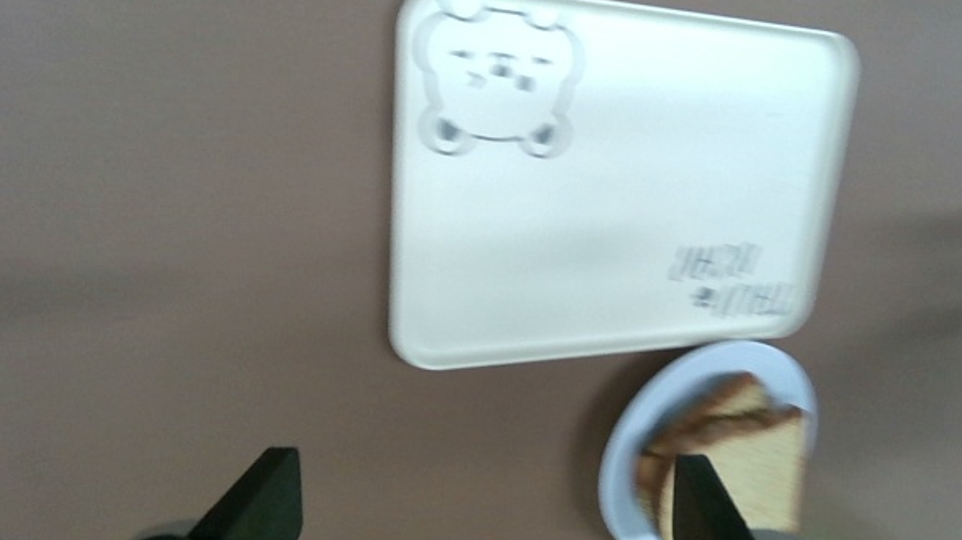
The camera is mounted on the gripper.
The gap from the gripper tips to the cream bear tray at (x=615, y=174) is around 350 mm.
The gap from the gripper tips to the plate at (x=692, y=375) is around 399 mm.
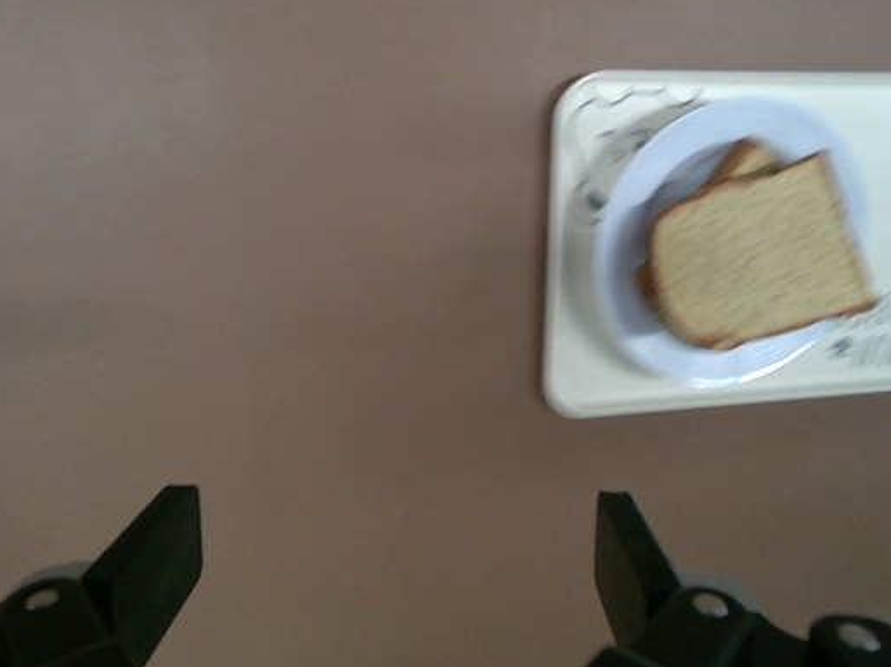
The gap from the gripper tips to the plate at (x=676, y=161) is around 424 mm.
